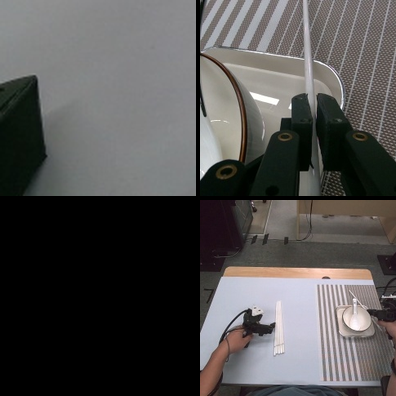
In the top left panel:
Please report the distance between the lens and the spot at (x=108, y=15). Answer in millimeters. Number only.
117
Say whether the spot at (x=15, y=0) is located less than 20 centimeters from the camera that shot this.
Yes
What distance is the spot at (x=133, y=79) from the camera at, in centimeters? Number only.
10.5
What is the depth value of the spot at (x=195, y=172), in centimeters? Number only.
9.1
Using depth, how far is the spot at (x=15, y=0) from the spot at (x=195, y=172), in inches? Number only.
3.2
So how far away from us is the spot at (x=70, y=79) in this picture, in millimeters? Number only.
109
